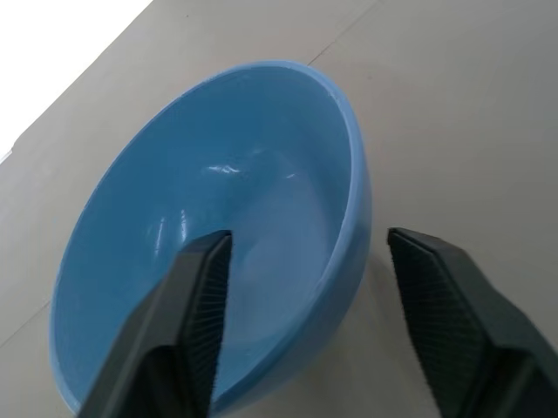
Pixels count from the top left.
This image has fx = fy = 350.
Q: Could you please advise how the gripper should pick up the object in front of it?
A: Please close the fingers gently on either side of the rim and lift it slowly, keeping it level.
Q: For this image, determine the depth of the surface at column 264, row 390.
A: 85 millimetres
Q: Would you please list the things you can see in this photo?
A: A blue bowl, black gripper fingers, and a pale surface.
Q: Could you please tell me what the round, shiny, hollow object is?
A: It is a bowl.
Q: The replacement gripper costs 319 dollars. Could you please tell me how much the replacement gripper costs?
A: 319 dollars
